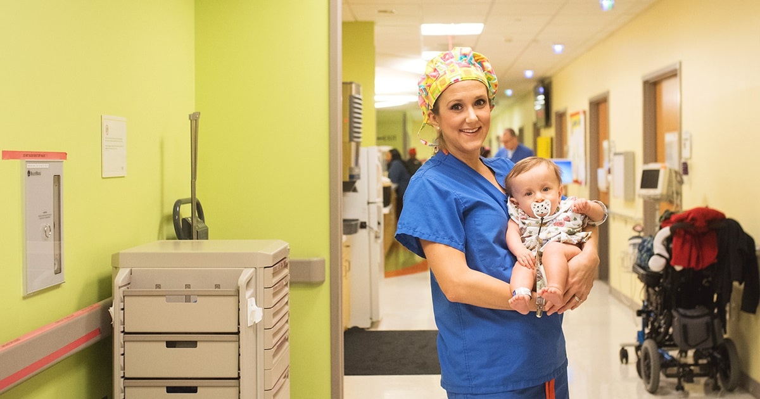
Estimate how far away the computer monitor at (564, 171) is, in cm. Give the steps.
Edges: (560, 158), (571, 183)
Real span ≈ 34.2 cm
Span in pixels = √((571 − 560)² + (183 − 158)²) = 27 px
Focal length ≈ 710 px
Distance from the camera = focal length × real span / span in pixels = 710 × 34.2 / 27 = 899.3 cm
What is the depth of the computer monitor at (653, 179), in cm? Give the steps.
Edges: (655, 163), (655, 199)
Real span ≈ 28.6 cm
Span in pixels = 199 − 163 = 36 px
Distance from the camera = focal length × real span / span in pixels = 710 × 28.6 / 36 = 564.1 cm
